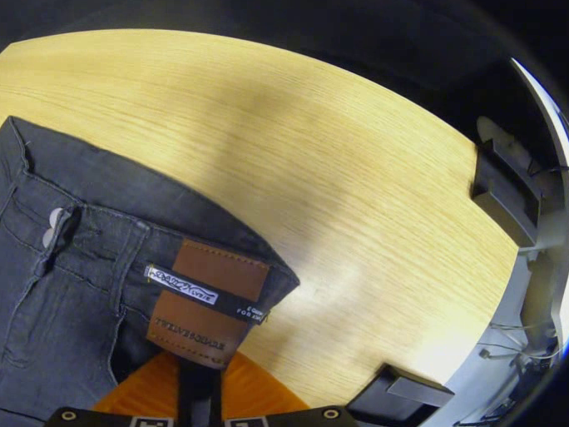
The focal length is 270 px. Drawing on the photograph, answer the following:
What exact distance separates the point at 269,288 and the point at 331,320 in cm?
6.3

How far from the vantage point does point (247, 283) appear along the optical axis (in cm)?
10.5

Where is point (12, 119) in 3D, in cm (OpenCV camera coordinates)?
(-25.7, -12.5, 14.6)

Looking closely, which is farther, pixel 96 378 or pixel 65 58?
pixel 65 58

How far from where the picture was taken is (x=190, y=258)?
0.360 feet

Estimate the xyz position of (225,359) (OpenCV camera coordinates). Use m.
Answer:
(-0.021, 0.072, 0.098)

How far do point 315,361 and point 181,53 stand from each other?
0.272 meters

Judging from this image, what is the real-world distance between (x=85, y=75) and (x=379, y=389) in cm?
36.7

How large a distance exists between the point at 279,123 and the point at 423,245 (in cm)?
12.8

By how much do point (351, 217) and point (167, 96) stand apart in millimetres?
154

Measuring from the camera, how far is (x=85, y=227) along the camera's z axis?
0.128 metres

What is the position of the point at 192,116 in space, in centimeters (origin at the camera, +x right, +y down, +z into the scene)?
(-5.6, -7.5, 16.0)

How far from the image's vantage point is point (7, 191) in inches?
5.01

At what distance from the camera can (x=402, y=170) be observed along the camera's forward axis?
0.168 metres

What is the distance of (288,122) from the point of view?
165mm

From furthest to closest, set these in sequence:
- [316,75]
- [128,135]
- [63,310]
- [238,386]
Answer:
[316,75], [128,135], [63,310], [238,386]

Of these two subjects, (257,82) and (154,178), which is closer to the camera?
(154,178)

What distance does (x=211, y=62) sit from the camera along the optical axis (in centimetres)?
17.2

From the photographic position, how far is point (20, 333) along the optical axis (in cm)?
10.1

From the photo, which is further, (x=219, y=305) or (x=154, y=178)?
(x=154, y=178)

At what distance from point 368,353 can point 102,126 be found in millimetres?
256

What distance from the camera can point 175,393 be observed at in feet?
0.242

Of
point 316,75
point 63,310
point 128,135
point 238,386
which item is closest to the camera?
point 238,386
